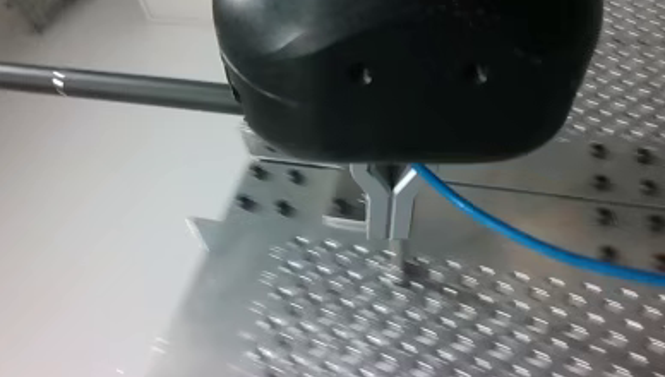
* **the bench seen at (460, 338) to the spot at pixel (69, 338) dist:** 106.4 cm
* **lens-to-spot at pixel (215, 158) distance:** 143.0 cm
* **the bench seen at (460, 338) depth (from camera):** 29.5 cm
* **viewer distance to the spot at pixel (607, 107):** 40.4 cm
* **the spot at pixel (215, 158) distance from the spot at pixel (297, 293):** 115.3 cm
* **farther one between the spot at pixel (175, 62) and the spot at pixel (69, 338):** the spot at pixel (175, 62)
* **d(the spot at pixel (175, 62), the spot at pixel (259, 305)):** 153.5 cm
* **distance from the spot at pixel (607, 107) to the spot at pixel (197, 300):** 33.6 cm
